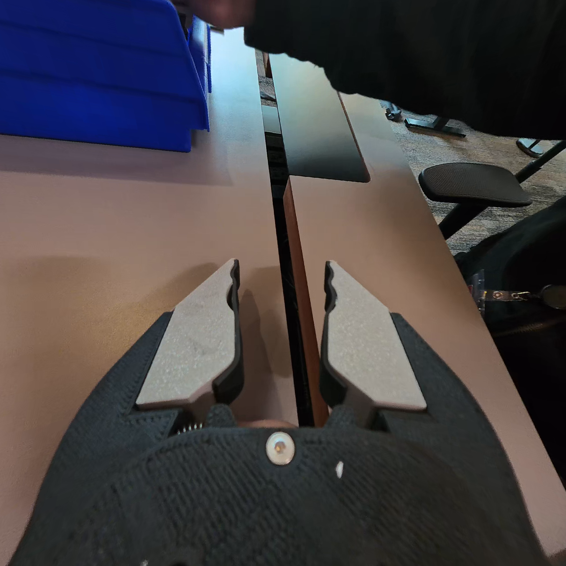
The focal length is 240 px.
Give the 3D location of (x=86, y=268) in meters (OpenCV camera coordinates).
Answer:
(-0.132, -0.010, 0.160)

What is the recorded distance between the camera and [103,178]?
0.194m

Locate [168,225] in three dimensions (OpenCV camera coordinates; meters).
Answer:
(-0.090, -0.045, 0.187)

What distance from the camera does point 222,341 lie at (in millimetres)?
80

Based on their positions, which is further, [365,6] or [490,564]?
[365,6]

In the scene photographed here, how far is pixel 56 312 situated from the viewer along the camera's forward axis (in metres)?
0.145

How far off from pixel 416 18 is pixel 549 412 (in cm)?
43.1

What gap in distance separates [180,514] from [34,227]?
21.2 cm

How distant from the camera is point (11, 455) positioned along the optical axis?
11.4 cm

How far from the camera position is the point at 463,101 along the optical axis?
0.237m

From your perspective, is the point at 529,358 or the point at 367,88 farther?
the point at 529,358

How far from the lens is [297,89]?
0.318m

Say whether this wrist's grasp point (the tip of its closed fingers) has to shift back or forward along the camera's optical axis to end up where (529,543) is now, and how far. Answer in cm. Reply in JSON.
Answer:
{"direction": "back", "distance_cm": 11.1}

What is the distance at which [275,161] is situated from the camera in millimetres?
258

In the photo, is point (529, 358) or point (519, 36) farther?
point (529, 358)

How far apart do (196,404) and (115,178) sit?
0.212 meters

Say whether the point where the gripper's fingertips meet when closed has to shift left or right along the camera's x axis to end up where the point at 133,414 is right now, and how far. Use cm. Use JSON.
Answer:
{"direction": "left", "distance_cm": 3.7}

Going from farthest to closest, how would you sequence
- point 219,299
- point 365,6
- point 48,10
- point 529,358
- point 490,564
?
point 529,358 → point 365,6 → point 48,10 → point 219,299 → point 490,564

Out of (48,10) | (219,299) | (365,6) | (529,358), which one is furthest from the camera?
(529,358)

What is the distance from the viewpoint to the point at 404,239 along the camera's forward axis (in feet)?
0.773

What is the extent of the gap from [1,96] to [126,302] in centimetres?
17.3

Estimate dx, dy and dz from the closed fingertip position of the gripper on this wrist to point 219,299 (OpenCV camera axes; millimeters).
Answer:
(-26, 22, -55)

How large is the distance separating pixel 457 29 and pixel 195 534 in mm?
337

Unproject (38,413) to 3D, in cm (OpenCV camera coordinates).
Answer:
(-12.6, 6.7, 12.3)

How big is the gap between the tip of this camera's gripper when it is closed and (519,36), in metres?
0.275

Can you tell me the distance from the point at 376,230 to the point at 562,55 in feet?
0.662

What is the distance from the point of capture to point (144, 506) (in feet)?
0.138
